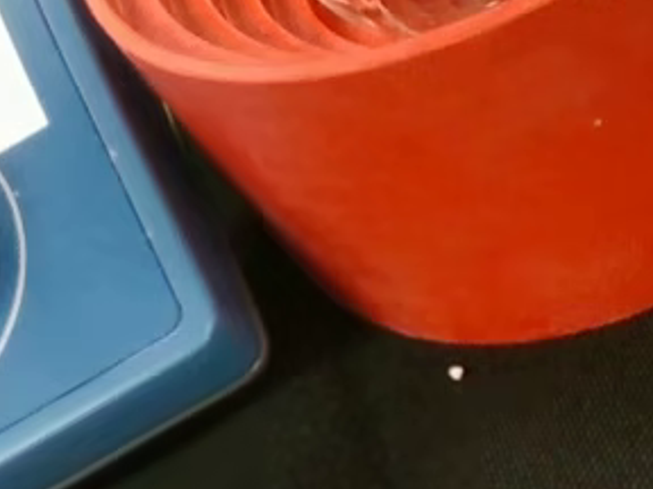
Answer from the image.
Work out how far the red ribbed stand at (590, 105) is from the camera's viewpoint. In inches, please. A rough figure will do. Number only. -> 5
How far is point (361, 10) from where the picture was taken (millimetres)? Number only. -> 164
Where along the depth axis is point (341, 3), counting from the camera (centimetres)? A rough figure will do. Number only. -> 17
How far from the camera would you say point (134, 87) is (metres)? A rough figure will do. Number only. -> 0.17
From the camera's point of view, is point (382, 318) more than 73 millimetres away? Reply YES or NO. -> YES
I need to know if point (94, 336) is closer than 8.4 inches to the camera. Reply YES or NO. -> YES
